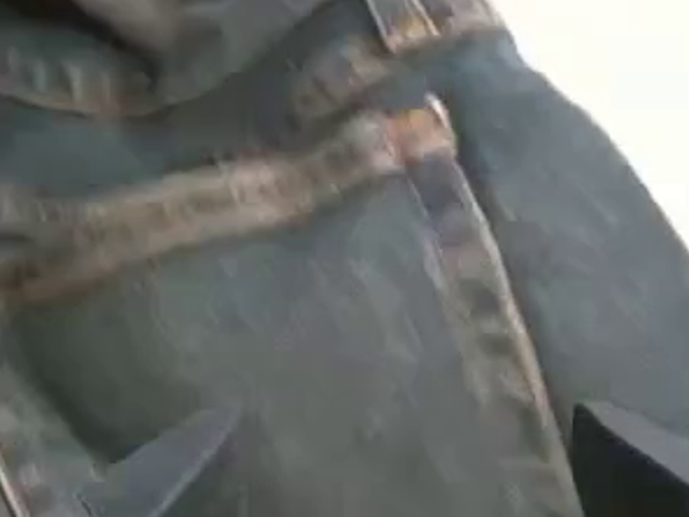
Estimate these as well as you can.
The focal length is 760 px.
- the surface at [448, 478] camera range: 19 cm.
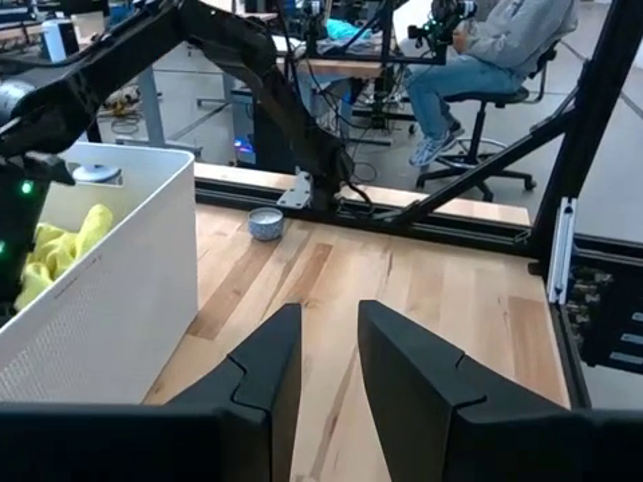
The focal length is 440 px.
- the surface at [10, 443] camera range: 3 cm.
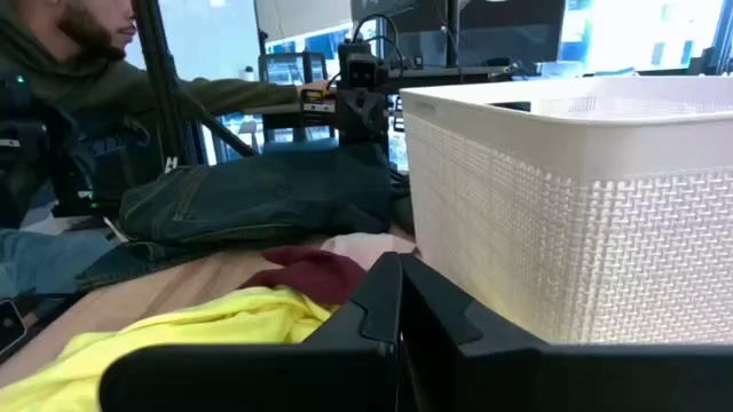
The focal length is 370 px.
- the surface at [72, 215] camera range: 78 cm.
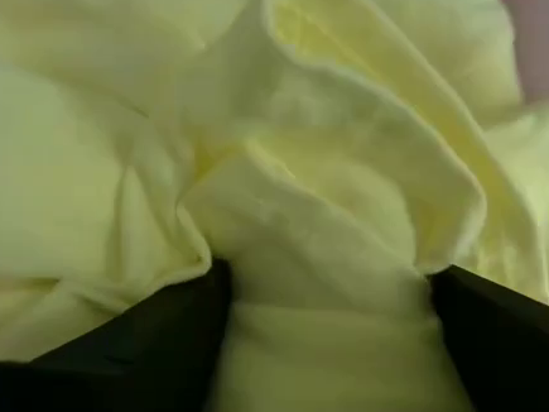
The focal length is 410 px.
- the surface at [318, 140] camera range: 10 cm.
